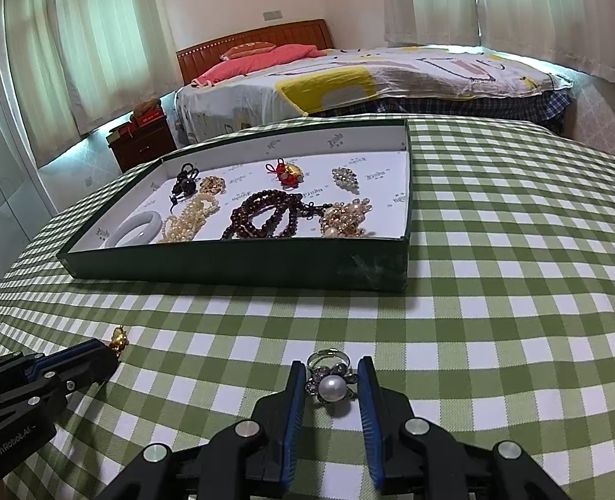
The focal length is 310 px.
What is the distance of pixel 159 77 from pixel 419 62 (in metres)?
2.050

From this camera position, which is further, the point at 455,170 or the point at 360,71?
the point at 360,71

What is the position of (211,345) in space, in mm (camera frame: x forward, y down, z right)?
(154, 50, -53)

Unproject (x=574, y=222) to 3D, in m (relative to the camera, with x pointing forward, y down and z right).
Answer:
(0.173, -0.032, 0.208)

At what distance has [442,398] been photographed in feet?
0.345

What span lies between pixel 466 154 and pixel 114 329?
0.360 m

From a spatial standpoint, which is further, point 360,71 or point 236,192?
point 360,71

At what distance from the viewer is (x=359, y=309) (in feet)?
0.502

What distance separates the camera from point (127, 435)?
0.383 ft

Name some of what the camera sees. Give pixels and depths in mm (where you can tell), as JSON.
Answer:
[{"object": "pearl ring", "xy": [330, 387]}, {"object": "green tray", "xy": [241, 265], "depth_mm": 173}]

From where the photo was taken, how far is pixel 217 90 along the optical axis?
92.2 centimetres

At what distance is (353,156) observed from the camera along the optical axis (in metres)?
0.312

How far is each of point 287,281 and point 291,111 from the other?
482 mm

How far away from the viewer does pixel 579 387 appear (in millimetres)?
85

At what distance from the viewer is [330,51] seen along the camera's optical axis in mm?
2222

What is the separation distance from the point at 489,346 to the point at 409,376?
0.042 metres

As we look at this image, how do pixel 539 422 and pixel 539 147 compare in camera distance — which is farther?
pixel 539 147

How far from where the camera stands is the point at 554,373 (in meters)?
0.095
